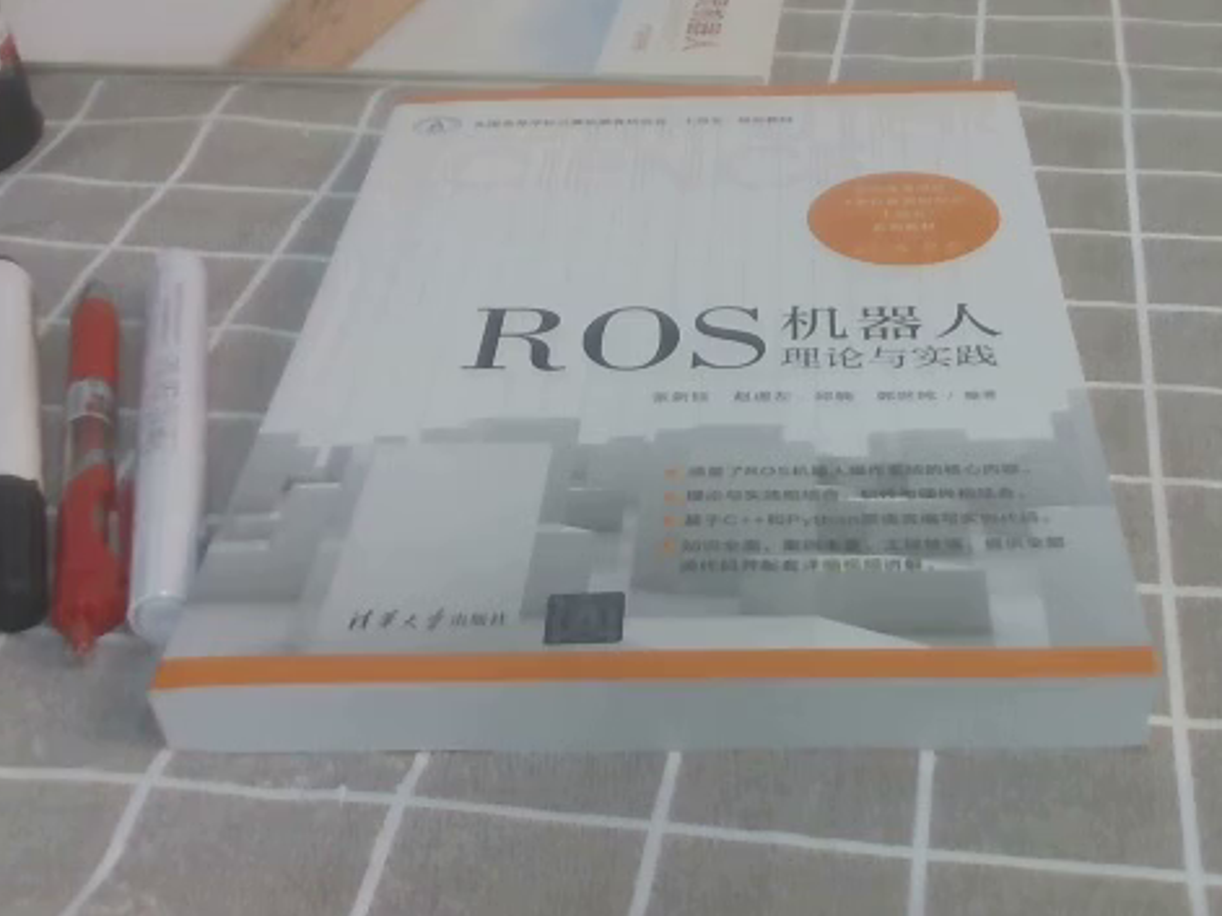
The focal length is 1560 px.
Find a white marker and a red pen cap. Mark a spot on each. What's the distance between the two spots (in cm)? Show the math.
White marker: at (175, 349), depth ≈ 38.3 cm
Red pen cap: at (94, 343), depth ≈ 39.0 cm
Offset across the image ≈ 2.2 cm
Depth offset = 39.0 − 38.3 = 0.7 cm
Straight-line distance = √(offset across the image² + depth offset²) = √(2.2² + 0.7²) = 2.3 cm
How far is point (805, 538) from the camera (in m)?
0.316
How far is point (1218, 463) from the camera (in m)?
0.365
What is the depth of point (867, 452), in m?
0.339
